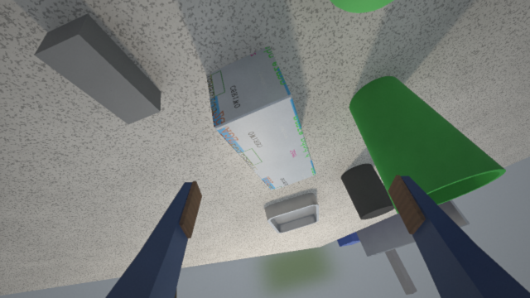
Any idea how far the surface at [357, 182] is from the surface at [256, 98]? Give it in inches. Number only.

9.9

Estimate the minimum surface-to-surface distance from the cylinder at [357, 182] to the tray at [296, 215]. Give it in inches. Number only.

2.1

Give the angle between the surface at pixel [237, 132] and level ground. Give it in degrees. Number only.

0

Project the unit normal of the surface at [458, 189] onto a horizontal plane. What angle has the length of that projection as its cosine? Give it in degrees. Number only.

6

